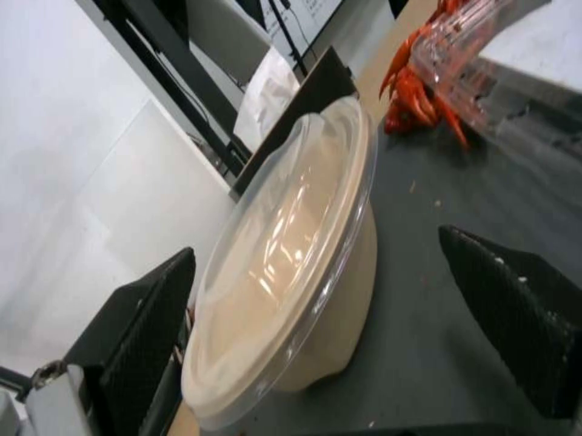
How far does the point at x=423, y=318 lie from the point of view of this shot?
16.2 cm.
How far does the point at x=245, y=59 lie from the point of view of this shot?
119.8 cm.
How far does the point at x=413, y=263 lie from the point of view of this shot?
19.1 cm.
